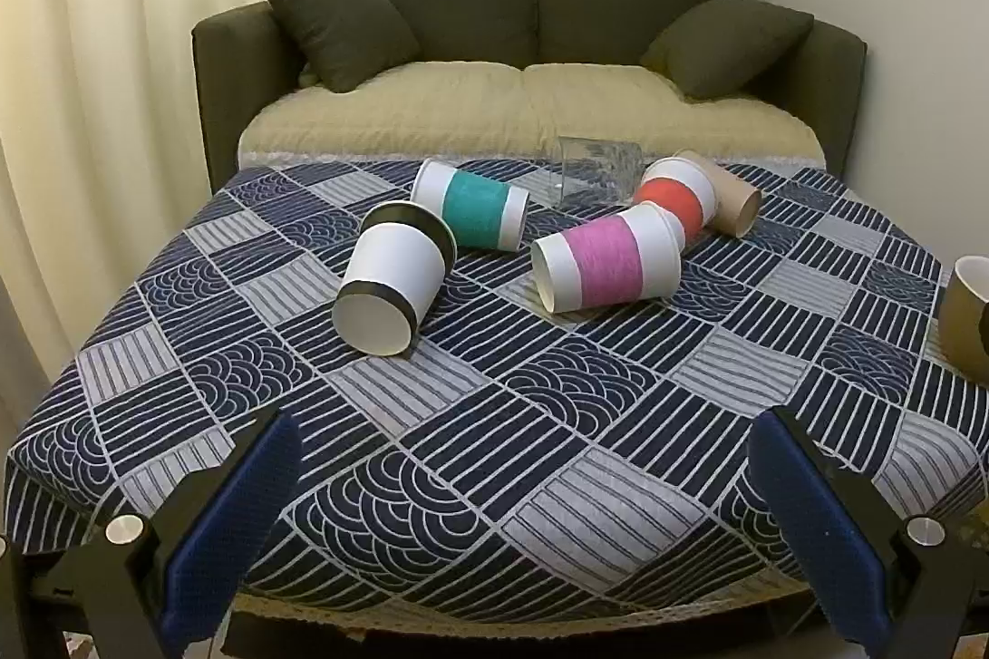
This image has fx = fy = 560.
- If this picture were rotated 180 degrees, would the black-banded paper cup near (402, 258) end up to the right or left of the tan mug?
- Right.
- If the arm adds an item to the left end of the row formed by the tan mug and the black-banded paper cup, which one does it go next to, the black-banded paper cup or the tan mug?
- The black-banded paper cup.
